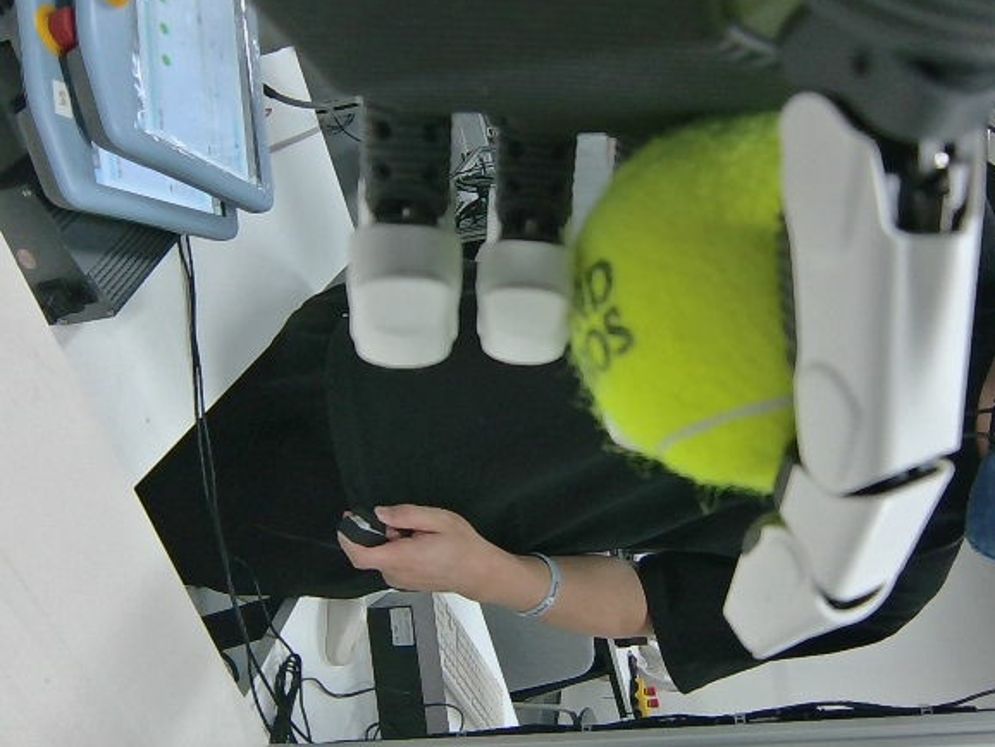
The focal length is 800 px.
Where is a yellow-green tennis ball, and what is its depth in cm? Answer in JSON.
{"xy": [689, 310], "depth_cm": 11.1}
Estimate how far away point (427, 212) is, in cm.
13.6
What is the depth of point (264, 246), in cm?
98.8
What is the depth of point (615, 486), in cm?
86.8
